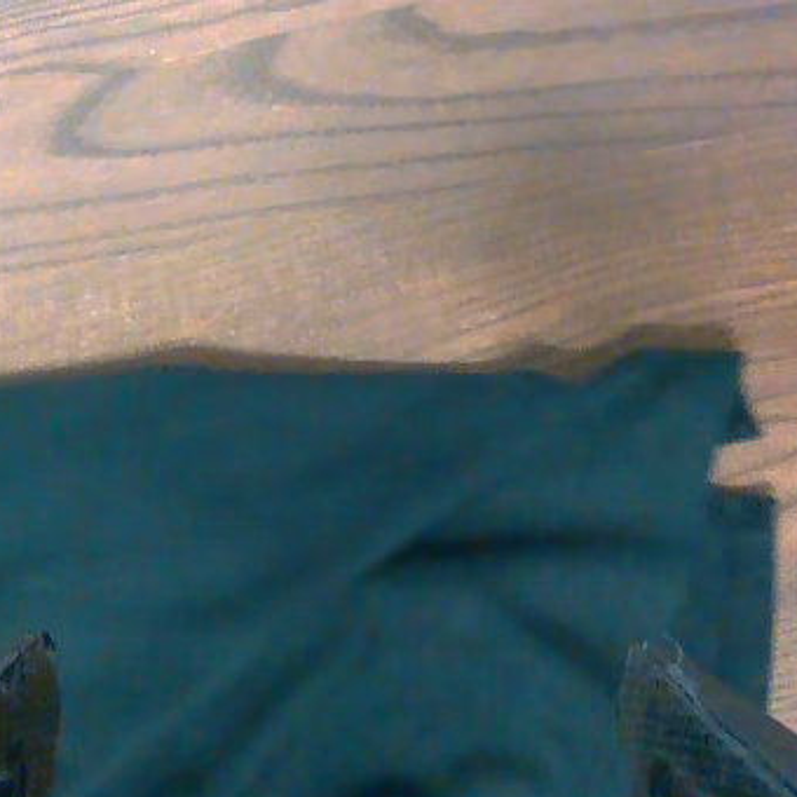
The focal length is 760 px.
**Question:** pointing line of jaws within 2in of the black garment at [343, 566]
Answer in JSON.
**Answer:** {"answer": false}

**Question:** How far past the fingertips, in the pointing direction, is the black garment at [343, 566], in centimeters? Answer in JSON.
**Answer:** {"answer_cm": 18.1}

